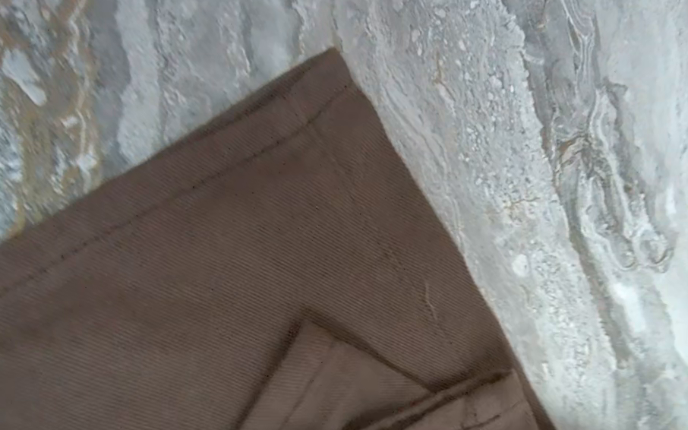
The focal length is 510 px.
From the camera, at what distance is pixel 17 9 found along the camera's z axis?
193mm

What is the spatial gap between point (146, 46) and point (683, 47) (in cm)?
28.4

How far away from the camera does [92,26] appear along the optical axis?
199mm

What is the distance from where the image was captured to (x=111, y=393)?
185 mm

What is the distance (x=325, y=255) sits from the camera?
214 millimetres

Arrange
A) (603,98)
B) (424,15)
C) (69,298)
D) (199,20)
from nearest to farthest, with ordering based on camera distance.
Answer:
1. (69,298)
2. (199,20)
3. (424,15)
4. (603,98)

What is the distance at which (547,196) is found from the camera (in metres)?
0.254

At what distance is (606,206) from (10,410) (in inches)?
10.81

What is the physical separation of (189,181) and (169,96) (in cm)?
2.8

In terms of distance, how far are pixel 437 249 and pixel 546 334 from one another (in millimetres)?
77

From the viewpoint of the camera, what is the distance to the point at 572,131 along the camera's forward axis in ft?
0.862

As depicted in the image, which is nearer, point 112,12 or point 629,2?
point 112,12

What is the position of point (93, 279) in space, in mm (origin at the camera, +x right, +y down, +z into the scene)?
(-84, 22, 188)

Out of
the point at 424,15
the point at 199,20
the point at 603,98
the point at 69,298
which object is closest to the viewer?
the point at 69,298

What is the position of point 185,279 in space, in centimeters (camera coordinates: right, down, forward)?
(-5.7, 2.4, 19.6)

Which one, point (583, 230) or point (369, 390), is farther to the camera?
point (583, 230)

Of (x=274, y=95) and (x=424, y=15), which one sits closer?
(x=274, y=95)

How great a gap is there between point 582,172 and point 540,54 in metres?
0.059

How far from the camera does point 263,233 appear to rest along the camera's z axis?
20.7 cm

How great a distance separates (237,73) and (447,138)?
3.62 inches

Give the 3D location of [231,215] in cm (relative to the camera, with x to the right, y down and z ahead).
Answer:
(-4.1, 0.2, 20.4)

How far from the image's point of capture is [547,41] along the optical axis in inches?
10.30

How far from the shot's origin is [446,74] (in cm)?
24.1
